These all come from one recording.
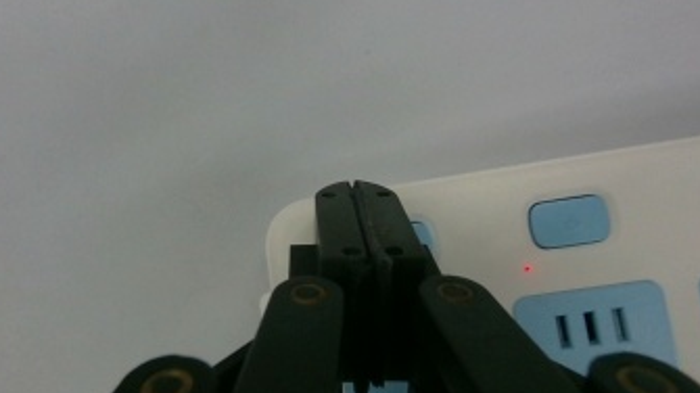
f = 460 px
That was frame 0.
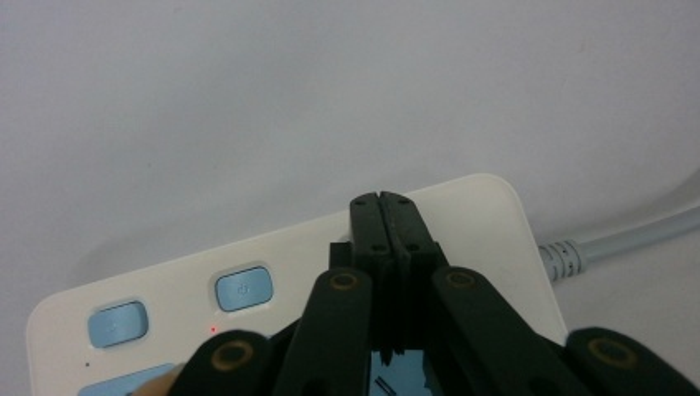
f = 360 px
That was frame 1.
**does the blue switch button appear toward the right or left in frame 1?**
left

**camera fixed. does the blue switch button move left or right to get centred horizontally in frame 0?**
left

